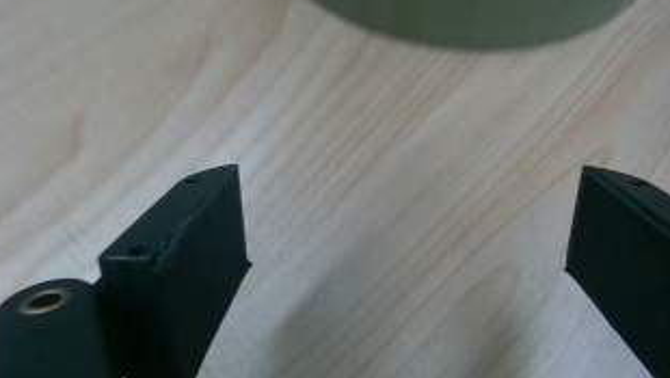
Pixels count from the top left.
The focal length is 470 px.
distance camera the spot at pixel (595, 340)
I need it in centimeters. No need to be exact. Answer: The spot at pixel (595, 340) sits about 11 cm away.
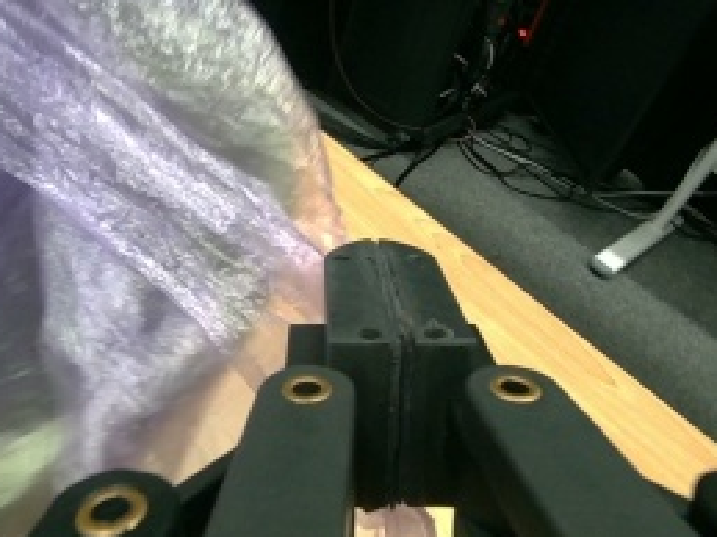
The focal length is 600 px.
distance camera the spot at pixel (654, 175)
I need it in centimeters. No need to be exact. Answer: The spot at pixel (654, 175) sits about 184 cm away.
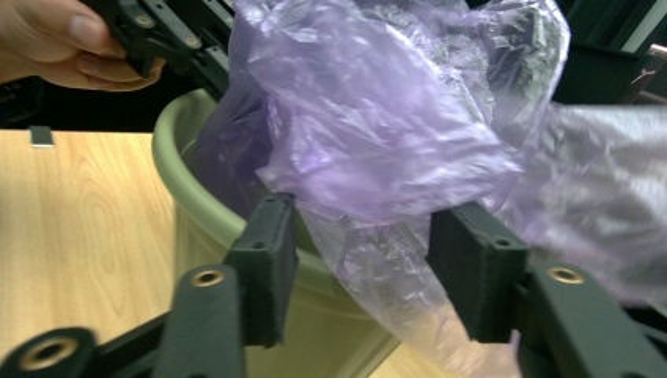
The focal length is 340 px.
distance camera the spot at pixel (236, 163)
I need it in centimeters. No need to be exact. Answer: The spot at pixel (236, 163) sits about 17 cm away.
